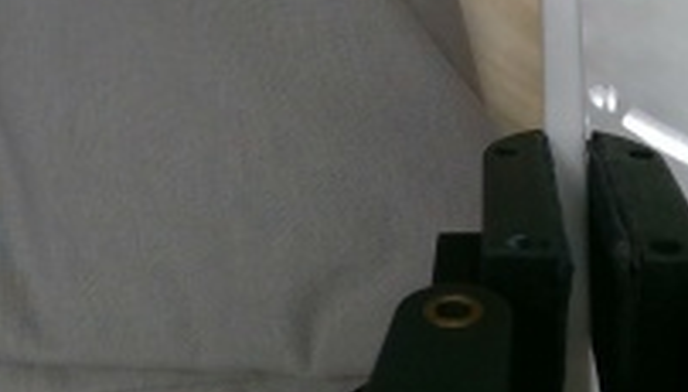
From the camera's viewpoint, is the spot at [512, 32] closer in than the spot at [607, 213]? Format: JSON
=> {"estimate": false}
i need the depth for the cloth at [97, 100]
(in centimetres) A rough figure will do. Format: JSON
=> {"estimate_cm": 17}
How distant is the spot at [240, 69] from the cloth at [97, 100] in centimetres? A rough figure will do. Format: JSON
=> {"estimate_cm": 3}
Is the spot at [223, 100] at a shallower depth than the spot at [417, 373]? Format: JSON
=> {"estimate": false}
Depth estimate for the spot at [240, 69], please. (in centimetres) A rough figure will do. Format: JSON
=> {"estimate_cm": 16}
Give me the direct distance from the spot at [611, 11] to the spot at [223, 100]. (in centimetres) A rough figure will do. Format: JSON
=> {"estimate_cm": 10}
Can you tell how far the spot at [369, 66] is from the camera in centimetres? A rough figure will do. Format: JSON
=> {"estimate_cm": 16}
